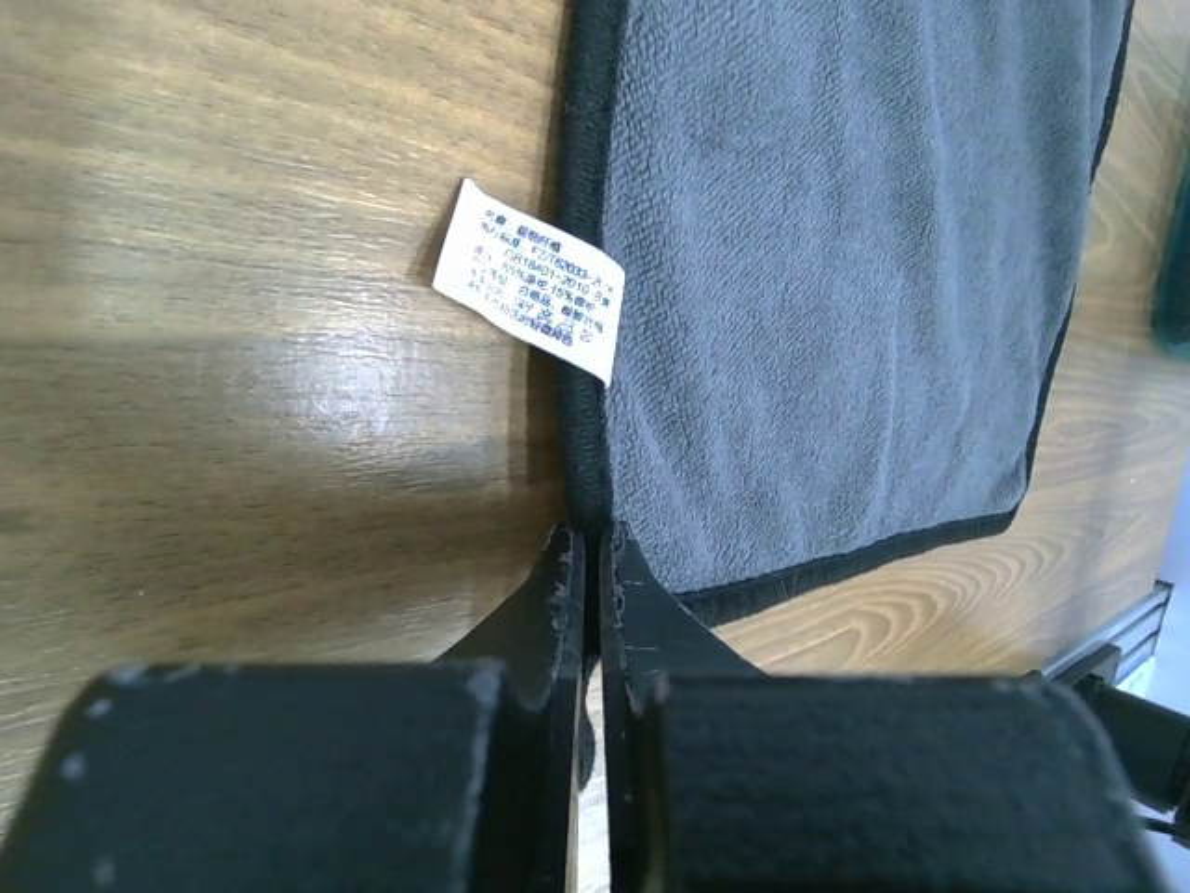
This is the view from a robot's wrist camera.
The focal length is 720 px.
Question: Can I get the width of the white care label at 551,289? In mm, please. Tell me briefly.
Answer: About 20 mm, judging by the image.

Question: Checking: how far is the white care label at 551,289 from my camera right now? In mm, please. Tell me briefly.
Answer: Somewhere near 131 mm.

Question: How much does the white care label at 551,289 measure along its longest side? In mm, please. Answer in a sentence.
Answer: I'd put the white care label at 551,289 at 36 mm.

